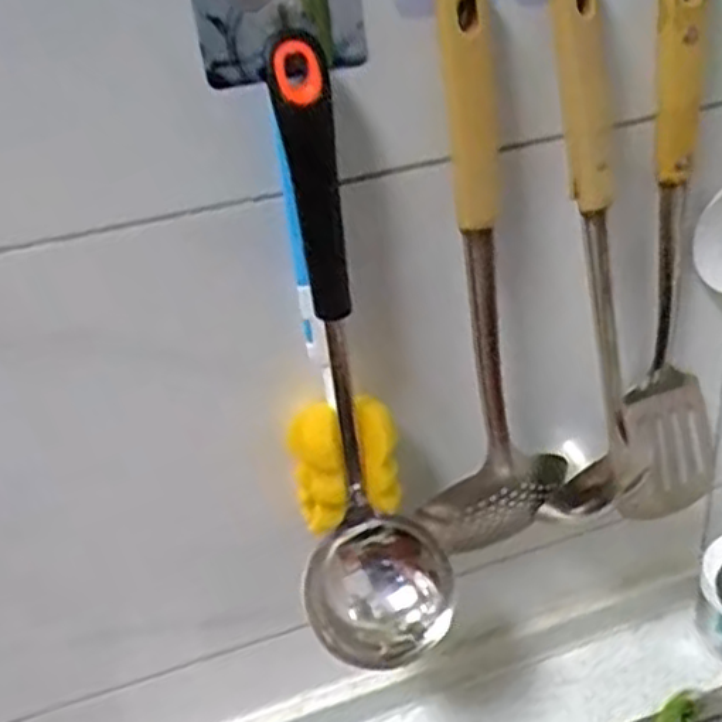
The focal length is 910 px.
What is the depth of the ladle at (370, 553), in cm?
45.8
